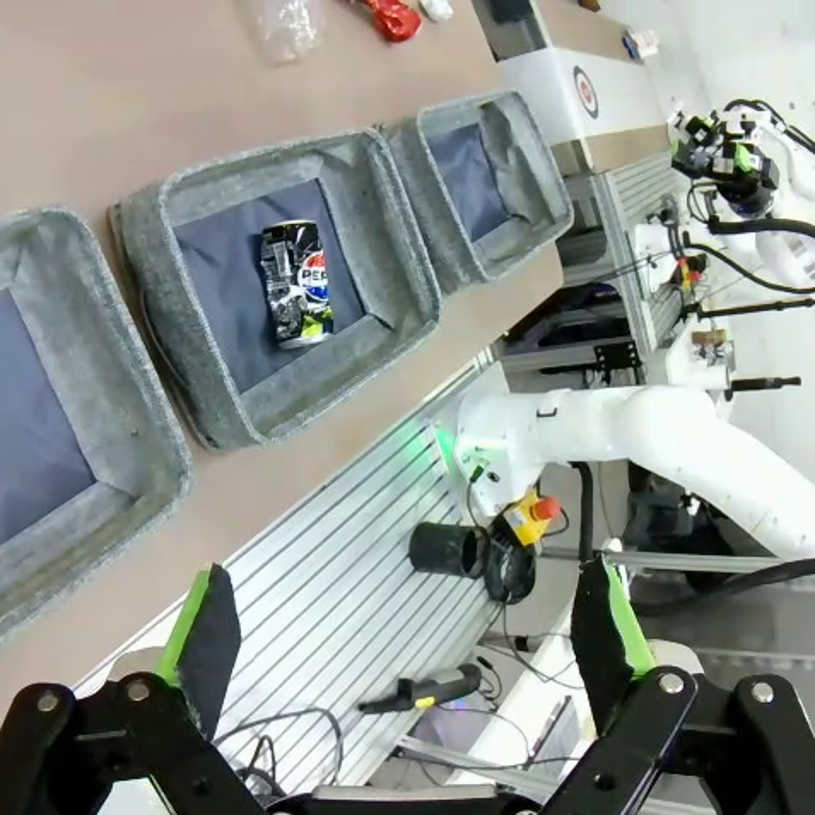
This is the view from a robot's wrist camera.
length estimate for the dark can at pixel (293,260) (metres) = 0.11
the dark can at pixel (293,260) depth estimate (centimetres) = 54
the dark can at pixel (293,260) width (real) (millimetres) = 55
